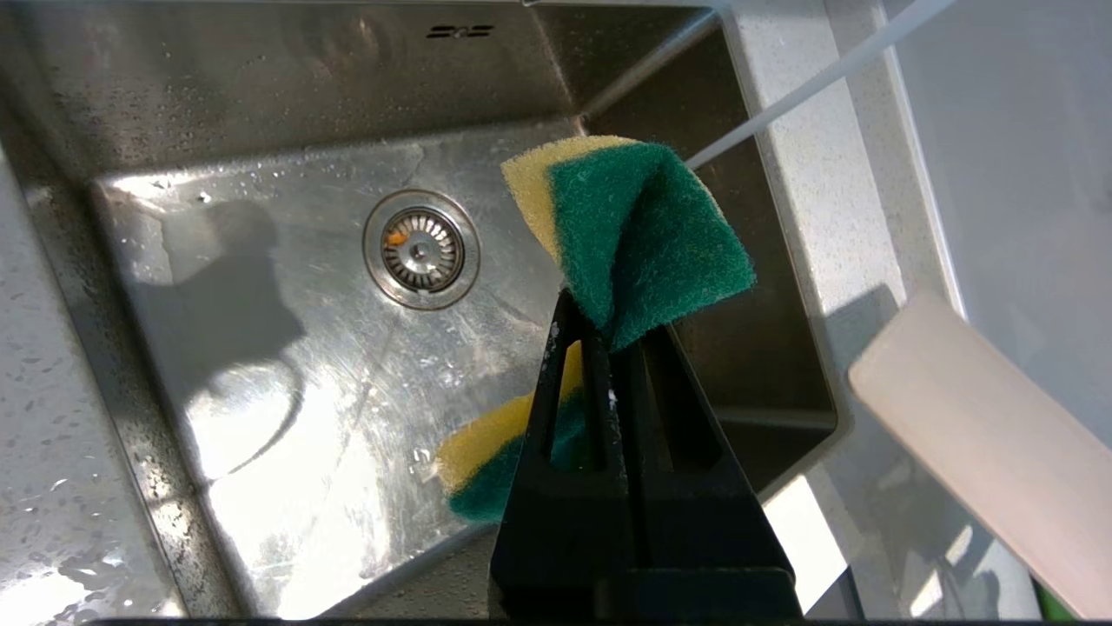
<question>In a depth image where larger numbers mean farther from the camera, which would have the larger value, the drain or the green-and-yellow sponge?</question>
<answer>The drain.</answer>
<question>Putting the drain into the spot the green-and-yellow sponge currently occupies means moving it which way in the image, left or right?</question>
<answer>Right.</answer>
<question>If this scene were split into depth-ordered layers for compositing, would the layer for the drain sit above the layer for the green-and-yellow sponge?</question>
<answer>No.</answer>
